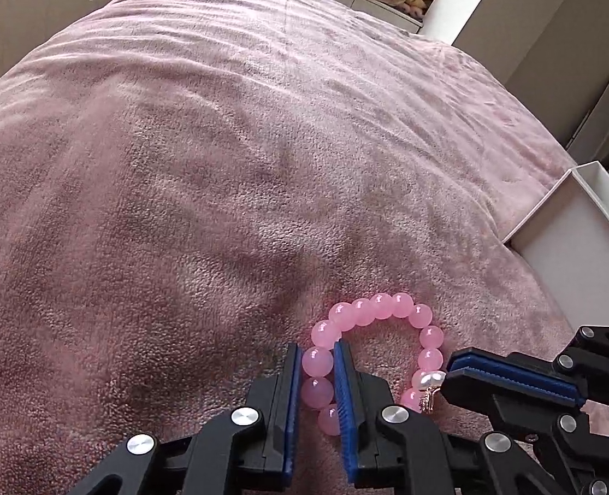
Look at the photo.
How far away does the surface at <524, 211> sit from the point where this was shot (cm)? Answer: 29.7 centimeters
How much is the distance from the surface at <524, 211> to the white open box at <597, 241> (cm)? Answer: 11.2 centimeters
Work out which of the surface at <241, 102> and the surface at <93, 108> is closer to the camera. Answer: the surface at <93, 108>
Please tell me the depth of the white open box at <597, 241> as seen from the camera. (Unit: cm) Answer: 19.0 centimeters
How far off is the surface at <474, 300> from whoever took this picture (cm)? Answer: 17.9 centimeters
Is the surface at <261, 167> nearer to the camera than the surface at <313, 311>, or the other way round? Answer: the surface at <313, 311>
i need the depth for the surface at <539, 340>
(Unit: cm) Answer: 18.4 centimeters
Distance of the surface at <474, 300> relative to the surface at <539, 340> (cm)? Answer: 7.0 centimeters
